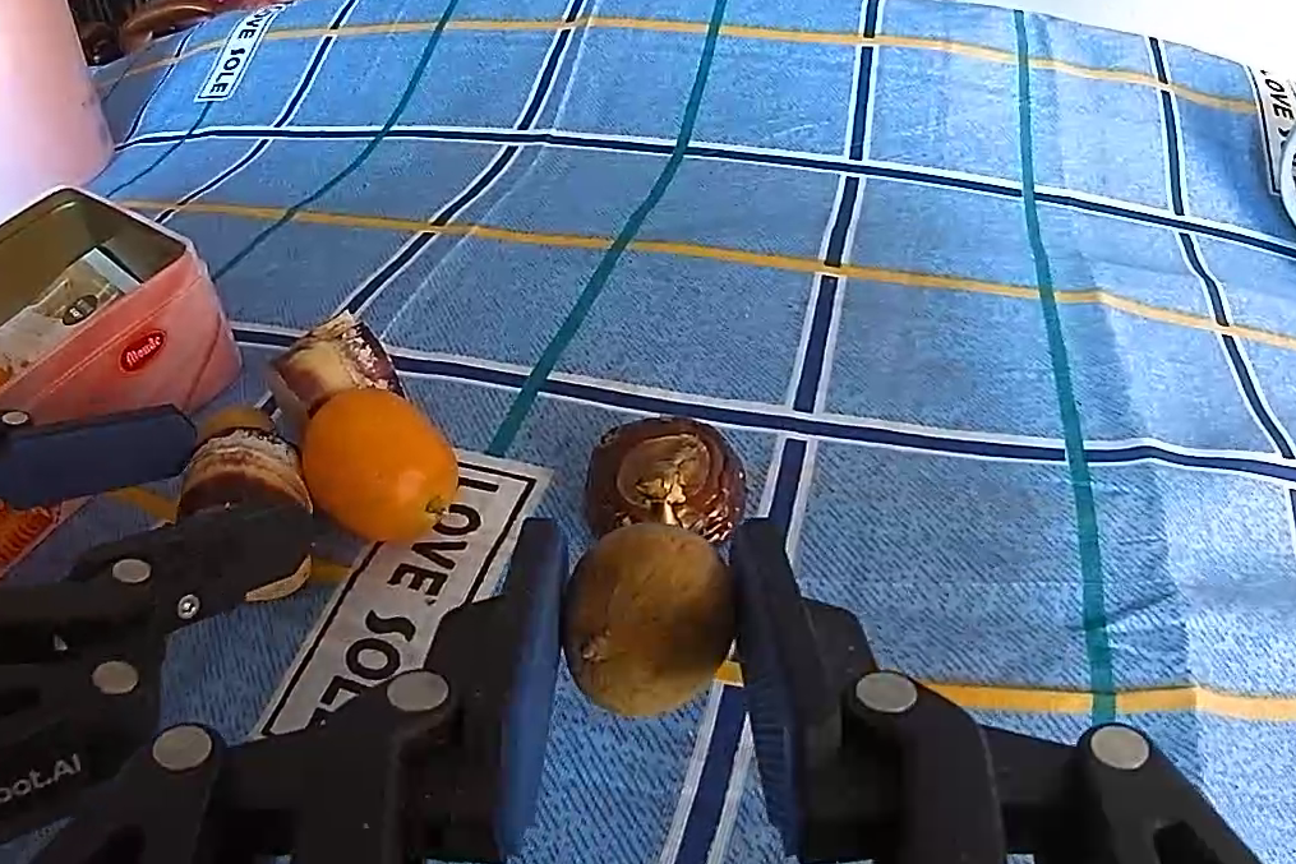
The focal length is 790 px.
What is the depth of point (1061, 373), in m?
0.218
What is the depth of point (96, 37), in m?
2.851
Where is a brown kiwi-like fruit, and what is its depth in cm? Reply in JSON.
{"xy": [649, 617], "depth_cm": 10.3}
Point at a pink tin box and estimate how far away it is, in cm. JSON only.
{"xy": [123, 342], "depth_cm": 19.7}
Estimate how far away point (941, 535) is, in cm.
17.6
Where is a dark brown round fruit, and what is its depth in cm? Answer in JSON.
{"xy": [665, 476], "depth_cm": 17.0}
